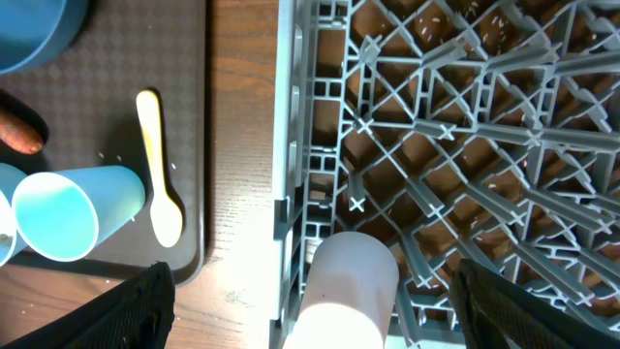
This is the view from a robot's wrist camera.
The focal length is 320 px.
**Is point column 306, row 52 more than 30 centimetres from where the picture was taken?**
nope

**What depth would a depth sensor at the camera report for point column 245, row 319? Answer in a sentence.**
The camera is 35.6 centimetres from point column 245, row 319.

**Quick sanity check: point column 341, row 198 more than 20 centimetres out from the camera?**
yep

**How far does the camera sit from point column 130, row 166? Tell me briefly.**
33.0 centimetres.

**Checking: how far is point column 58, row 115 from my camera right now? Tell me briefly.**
Somewhere near 32.8 centimetres.

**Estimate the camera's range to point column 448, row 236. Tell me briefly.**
Maybe 30.1 centimetres.

